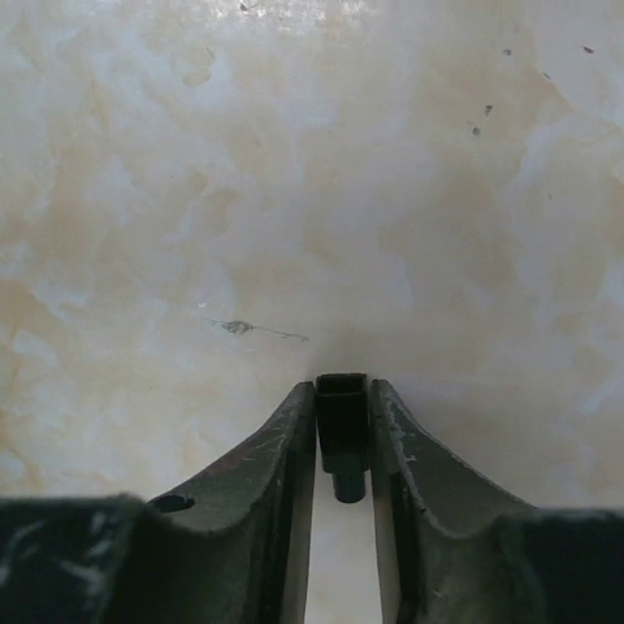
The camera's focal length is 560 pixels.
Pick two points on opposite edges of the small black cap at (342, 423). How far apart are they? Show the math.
Physical size ≈ 3.7 cm
Edges: (340, 373), (346, 503)
Size in the image = sqrt((346 - 340)^2 + (503 - 373)^2) = 130 px
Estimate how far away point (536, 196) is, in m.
0.135
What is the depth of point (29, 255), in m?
0.142
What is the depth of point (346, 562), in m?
0.169
